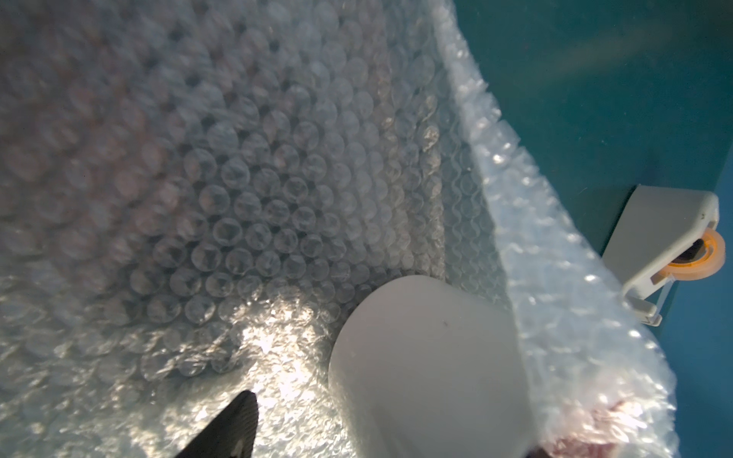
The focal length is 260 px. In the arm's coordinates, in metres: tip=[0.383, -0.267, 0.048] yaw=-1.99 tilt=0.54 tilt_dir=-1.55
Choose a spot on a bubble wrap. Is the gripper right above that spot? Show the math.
Bubble wrap: pixel (255, 158)
Going straight down, the gripper lands at: (340, 347)
Gap right in the image ~ -0.027 m
Gap up in the image ~ 0.076 m
Image right, in the arm's axes = (cos(yaw), sin(yaw)) = (cos(-1.99), sin(-1.99)) = (-0.407, -0.913)
Image up, in the arm's axes = (-sin(yaw), cos(yaw)) = (0.913, -0.407)
Move = gap right * image right + gap up * image up = -0.027 * (-0.407, -0.913) + 0.076 * (0.913, -0.407) = (0.080, -0.006) m
New position = tip + move = (0.383, -0.267) + (0.080, -0.006) = (0.463, -0.273) m
Distance to move = sqrt(0.080**2 + (-0.006)**2) = 0.080 m
Lined up (within 0.02 m)? 0.080 >= 0.02, so no
